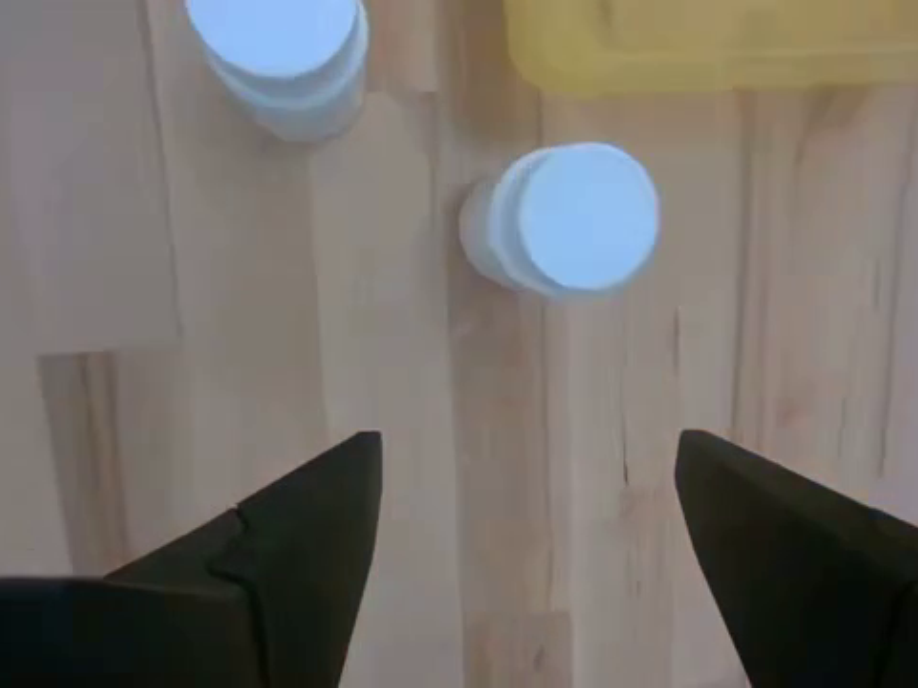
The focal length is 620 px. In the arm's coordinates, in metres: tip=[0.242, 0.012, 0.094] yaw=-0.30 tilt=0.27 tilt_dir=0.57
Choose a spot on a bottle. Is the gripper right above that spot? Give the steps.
Bottle: at (557, 222)
Where the gripper would land: (447, 351)
Error right in the picture ~ 0.016 m
Error up in the picture ~ 0.042 m
Picture right, in the arm's axes = (cos(yaw), sin(yaw)) = (cos(-0.30), sin(-0.30)) = (0.955, -0.296)
Picture up, in the arm's axes = (-sin(yaw), cos(yaw)) = (0.296, 0.955)
Move = error right * picture right + error up * picture up = 0.016 * (0.955, -0.296) + 0.042 * (0.296, 0.955) = (0.028, 0.035) m
Goal = tip + move = (0.242, 0.012) + (0.028, 0.035) = (0.270, 0.047) m
Length of the move = sqrt(0.028**2 + 0.035**2) = 0.045 m
Lined up (within 0.02 m)? 0.045 >= 0.02, so no
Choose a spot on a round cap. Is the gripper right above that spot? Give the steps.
Round cap: at (276, 37)
Where the gripper would land: (447, 351)
Error right in the picture ~ -0.046 m
Error up in the picture ~ 0.080 m
Picture right, in the arm's axes = (cos(yaw), sin(yaw)) = (cos(-0.30), sin(-0.30)) = (0.955, -0.296)
Picture up, in the arm's axes = (-sin(yaw), cos(yaw)) = (0.296, 0.955)
Move = error right * picture right + error up * picture up = -0.046 * (0.955, -0.296) + 0.080 * (0.296, 0.955) = (-0.020, 0.090) m
Goal = tip + move = (0.242, 0.012) + (-0.020, 0.090) = (0.222, 0.102) m
Length of the move = sqrt((-0.020)**2 + 0.090**2) = 0.092 m
Lined up (within 0.02 m)? 0.092 >= 0.02, so no
